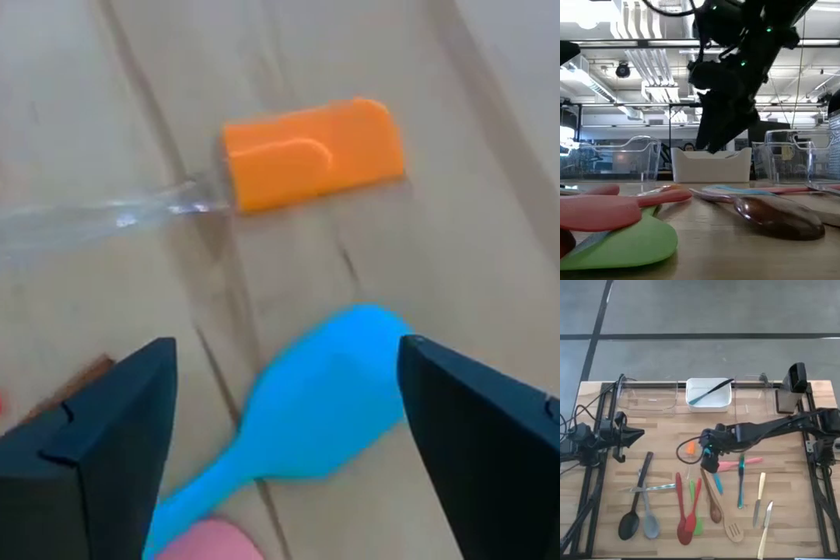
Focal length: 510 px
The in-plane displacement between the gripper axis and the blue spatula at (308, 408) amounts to 0.8 cm to the right and 4.1 cm down.
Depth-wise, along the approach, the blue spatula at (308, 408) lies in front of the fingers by 4.2 cm.
